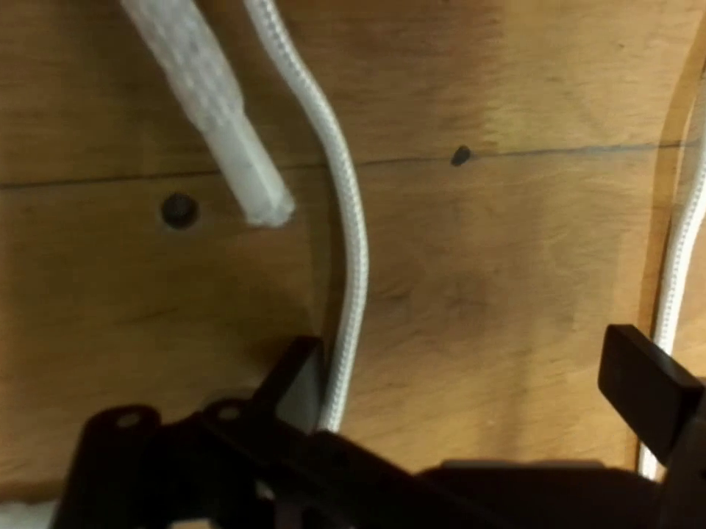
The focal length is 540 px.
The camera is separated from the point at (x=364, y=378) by 16.4 cm.
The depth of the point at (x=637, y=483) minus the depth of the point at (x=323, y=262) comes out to -5.8 cm.
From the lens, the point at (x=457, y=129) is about 15.3 cm away.
